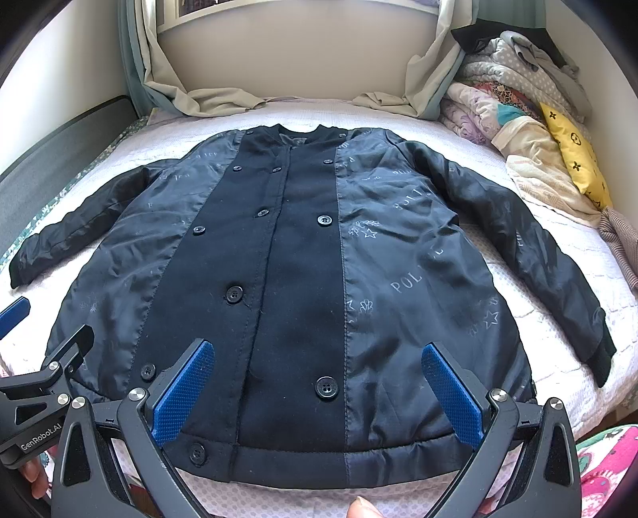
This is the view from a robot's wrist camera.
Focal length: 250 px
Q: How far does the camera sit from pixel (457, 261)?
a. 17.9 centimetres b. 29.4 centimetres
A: a
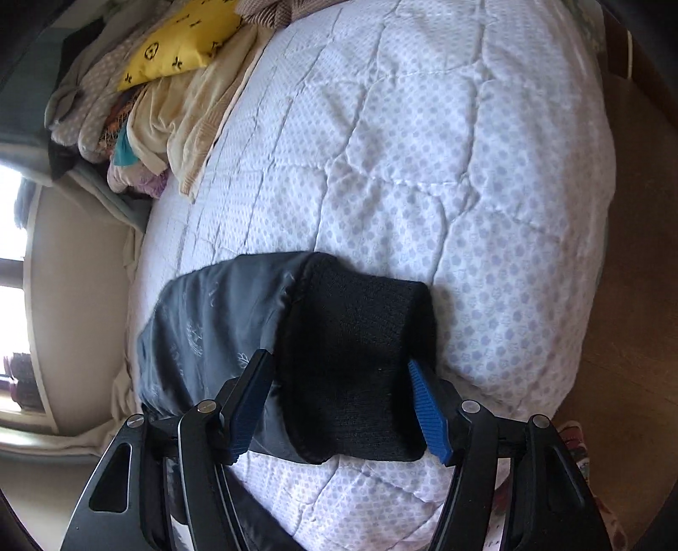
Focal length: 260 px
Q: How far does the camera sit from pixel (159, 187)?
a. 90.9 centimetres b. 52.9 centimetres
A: b
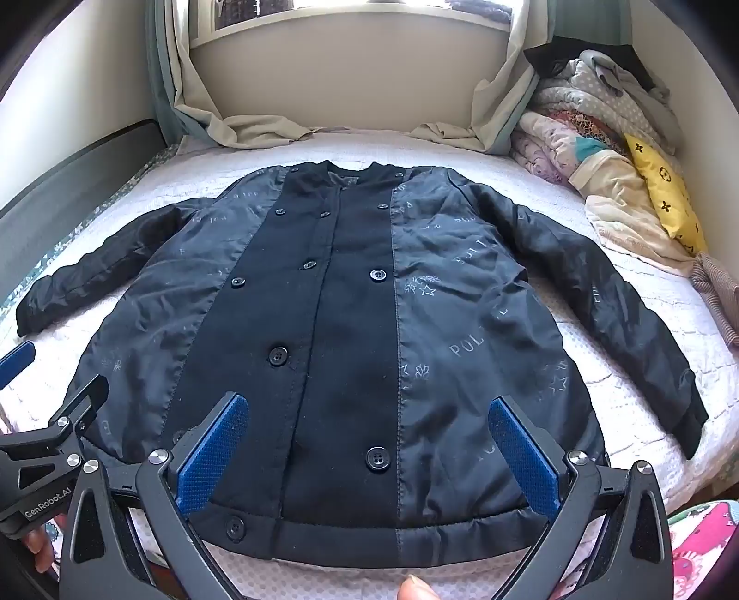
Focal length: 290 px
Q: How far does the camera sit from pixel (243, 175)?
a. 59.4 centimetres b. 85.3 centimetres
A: a
